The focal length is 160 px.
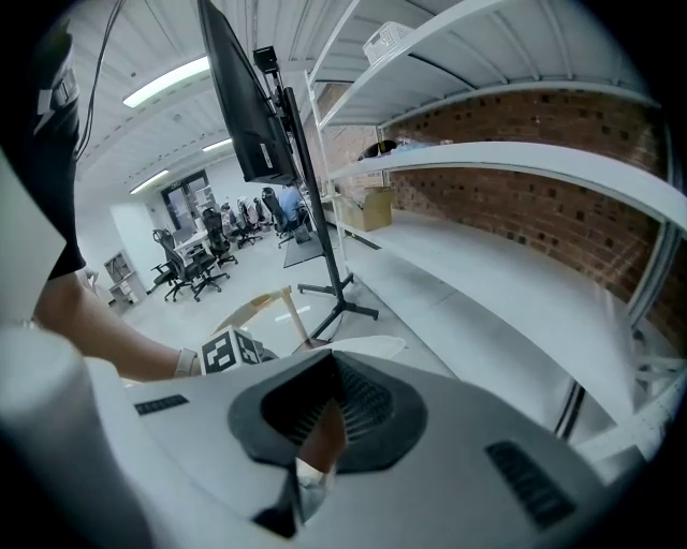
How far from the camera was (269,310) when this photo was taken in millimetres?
1497

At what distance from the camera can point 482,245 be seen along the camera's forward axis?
64.5 cm

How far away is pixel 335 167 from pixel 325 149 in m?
1.458

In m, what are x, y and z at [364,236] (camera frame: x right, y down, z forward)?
(0.183, -0.250, 1.069)

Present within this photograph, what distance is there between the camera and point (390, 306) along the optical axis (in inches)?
41.54

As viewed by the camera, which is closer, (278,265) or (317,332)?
(317,332)

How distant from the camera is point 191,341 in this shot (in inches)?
49.81

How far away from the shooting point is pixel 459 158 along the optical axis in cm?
32.8

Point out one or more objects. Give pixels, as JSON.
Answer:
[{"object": "cushion", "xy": [365, 346]}]

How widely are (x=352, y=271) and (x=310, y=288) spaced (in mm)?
426

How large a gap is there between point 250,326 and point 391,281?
1.291 m

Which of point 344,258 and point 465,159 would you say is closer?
point 465,159

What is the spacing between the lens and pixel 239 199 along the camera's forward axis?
10.478 feet

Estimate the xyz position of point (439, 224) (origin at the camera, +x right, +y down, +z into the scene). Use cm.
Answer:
(68.4, -32.8, 96.0)

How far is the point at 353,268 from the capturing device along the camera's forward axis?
153.5 cm

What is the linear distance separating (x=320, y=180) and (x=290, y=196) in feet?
2.545

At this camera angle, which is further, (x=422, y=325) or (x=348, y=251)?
(x=348, y=251)

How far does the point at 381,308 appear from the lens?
4.031 ft
